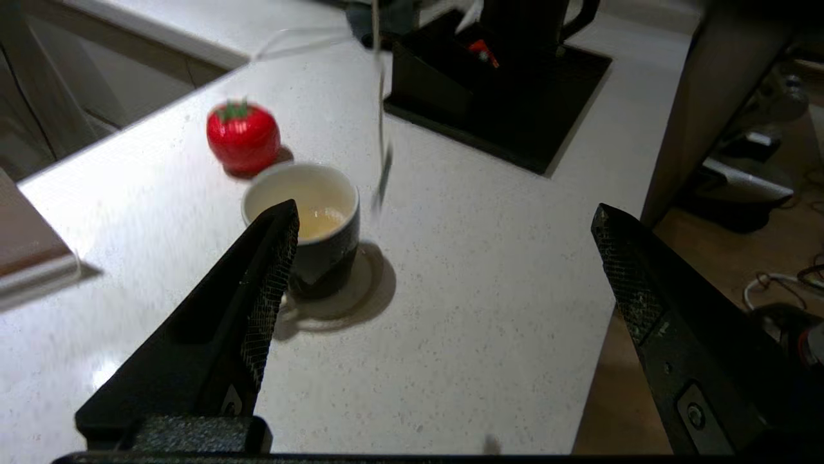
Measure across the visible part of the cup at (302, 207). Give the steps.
Actual size ~ 11.4 cm
Edge pixels: (276, 166), (347, 277)
Apparent size = sqrt((347 - 276)**2 + (277 - 166)**2) = 132 px
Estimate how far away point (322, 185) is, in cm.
36.3
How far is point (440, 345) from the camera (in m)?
0.36
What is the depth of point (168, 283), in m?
0.39
